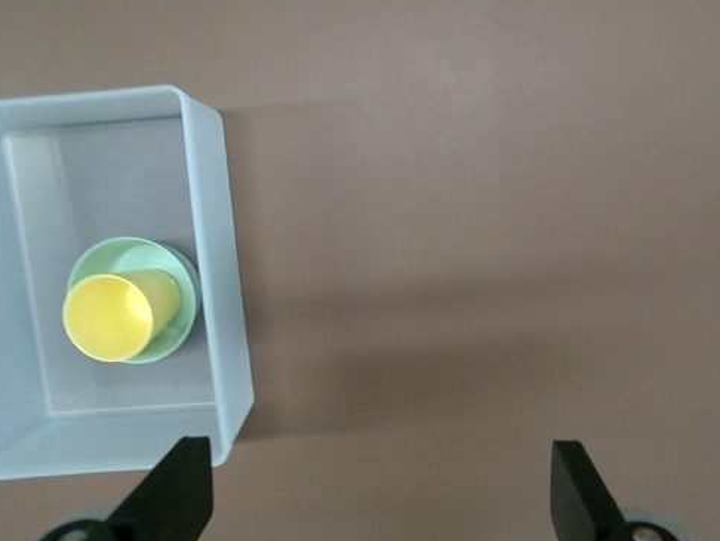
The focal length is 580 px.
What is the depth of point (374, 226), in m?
0.564
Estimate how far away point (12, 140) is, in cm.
56.4
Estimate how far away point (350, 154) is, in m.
0.557
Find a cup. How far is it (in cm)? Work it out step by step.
Pixel: (114, 313)
Opposite edges: (118, 274), (127, 358)
Span in the image = √((127 − 118)² + (358 − 274)²) = 84 px
Physical span ≈ 7.3 cm
Distance from the camera = focal length × physical span / span in the image = 580 × 7.3 / 84 = 50.4 cm
